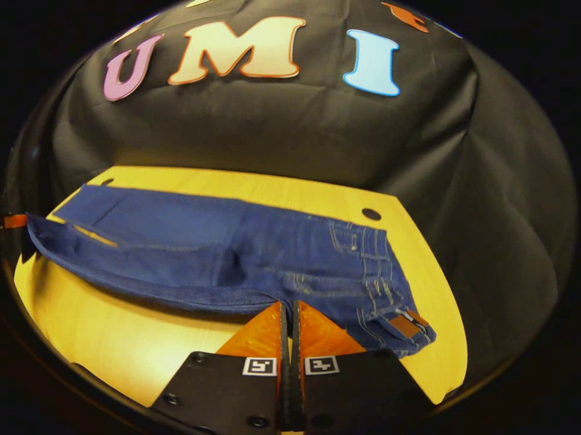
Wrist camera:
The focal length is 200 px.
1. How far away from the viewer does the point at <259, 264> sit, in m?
0.281
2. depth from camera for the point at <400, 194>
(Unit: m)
0.662
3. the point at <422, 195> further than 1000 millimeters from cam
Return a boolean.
False
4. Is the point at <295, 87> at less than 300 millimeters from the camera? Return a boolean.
False
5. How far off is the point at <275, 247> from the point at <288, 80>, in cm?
49.1
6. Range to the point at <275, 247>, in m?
0.320
